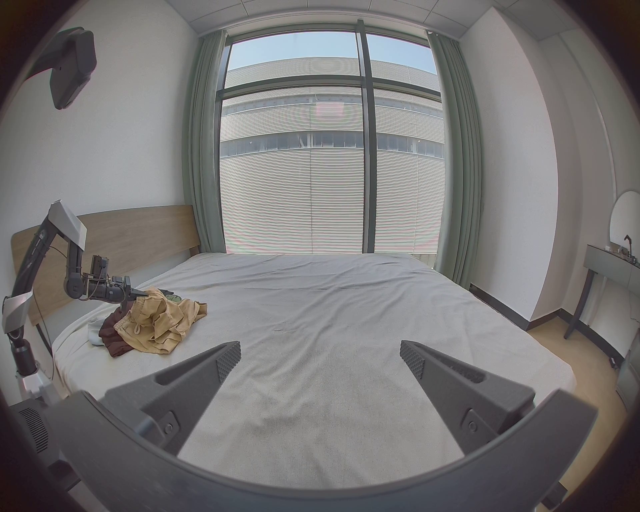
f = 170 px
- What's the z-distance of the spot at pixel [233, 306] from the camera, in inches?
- 26.3 inches
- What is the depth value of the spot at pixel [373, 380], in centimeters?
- 34.1 centimeters
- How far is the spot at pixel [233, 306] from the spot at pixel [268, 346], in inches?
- 11.7 inches
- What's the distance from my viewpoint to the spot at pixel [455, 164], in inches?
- 46.0 inches
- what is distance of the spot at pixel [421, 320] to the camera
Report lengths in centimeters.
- 54.6 centimeters
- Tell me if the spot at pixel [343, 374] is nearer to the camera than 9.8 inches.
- no
